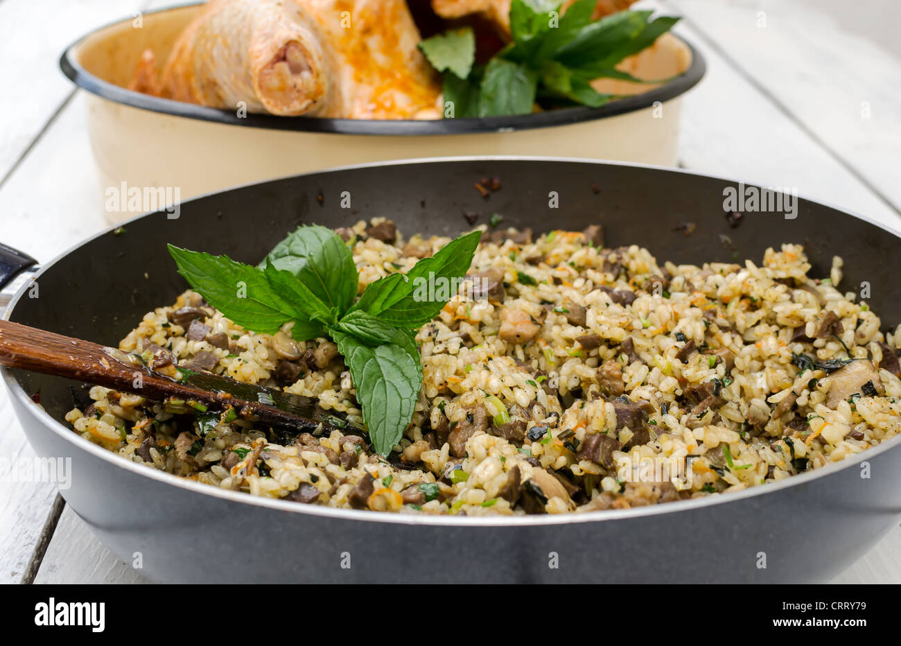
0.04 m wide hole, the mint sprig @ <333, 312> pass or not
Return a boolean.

false

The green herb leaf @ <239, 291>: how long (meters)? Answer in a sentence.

The true length of the green herb leaf @ <239, 291>, not its pixel size, is 0.051 m.

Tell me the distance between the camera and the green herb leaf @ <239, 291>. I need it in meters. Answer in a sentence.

In camera coordinates, the green herb leaf @ <239, 291> has a depth of 0.387 m.

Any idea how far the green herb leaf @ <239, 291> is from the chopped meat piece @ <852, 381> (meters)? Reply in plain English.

Straight-line distance, the green herb leaf @ <239, 291> to the chopped meat piece @ <852, 381>: 0.181 m.

